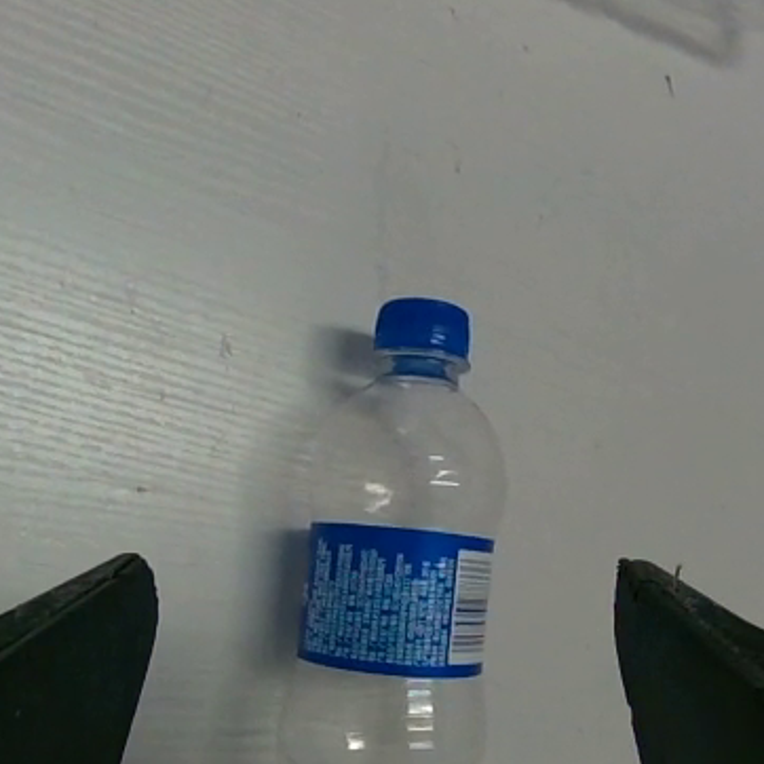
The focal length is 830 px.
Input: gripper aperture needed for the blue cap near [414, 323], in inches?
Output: 0.6 inches
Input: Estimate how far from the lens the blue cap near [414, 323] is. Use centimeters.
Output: 25.0 centimeters
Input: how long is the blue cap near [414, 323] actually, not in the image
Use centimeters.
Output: 2.9 centimeters
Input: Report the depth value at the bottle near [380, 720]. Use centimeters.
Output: 23.2 centimeters
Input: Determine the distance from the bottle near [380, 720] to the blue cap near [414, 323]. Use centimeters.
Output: 11.6 centimeters
